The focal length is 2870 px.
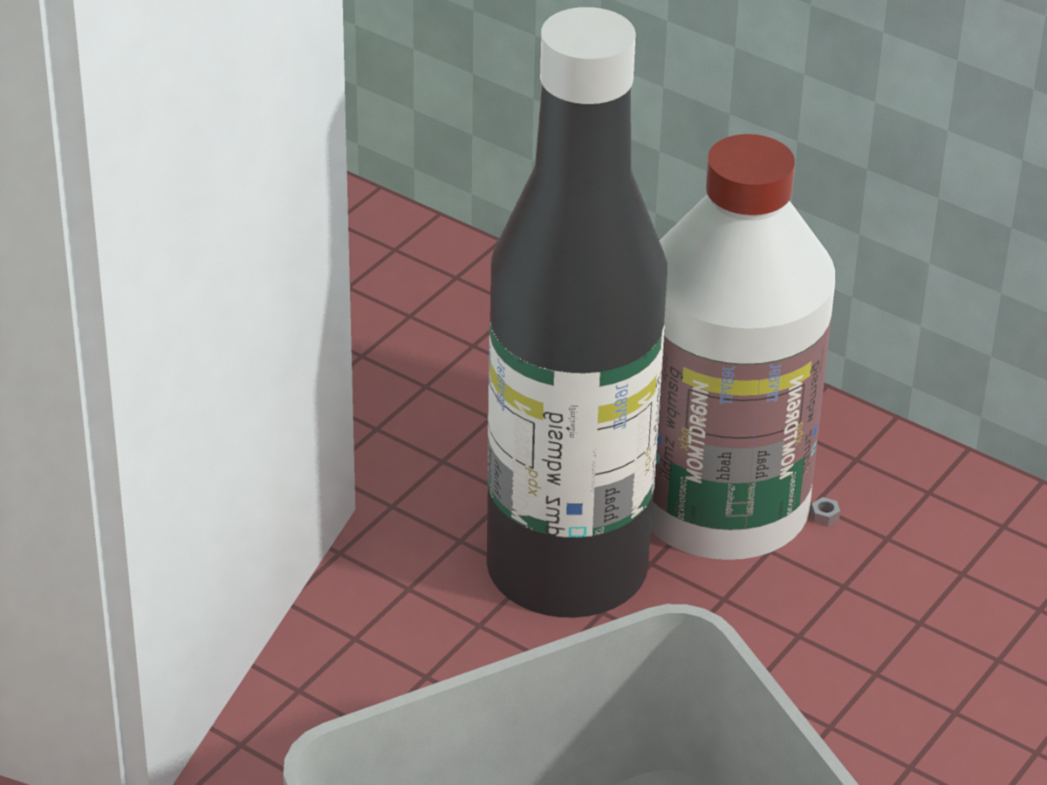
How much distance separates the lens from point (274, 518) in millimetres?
1002

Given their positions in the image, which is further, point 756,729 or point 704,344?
point 704,344

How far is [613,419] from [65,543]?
0.200 m

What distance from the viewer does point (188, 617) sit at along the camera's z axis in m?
0.949

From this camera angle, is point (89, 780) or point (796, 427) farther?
point (796, 427)

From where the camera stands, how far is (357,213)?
1225 millimetres

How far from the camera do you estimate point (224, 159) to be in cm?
87.9

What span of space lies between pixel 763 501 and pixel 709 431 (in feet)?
0.132

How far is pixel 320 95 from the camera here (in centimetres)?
94.1

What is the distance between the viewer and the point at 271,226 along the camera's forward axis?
930 mm

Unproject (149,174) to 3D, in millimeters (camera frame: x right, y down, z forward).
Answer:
(-108, -63, 831)

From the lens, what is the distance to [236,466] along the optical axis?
3.134 ft

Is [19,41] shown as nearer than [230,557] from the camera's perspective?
Yes

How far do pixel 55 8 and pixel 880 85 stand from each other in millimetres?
647

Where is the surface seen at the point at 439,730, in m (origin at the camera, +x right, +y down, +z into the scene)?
(-0.027, 0.107, 0.914)

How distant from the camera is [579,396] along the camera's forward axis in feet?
3.190
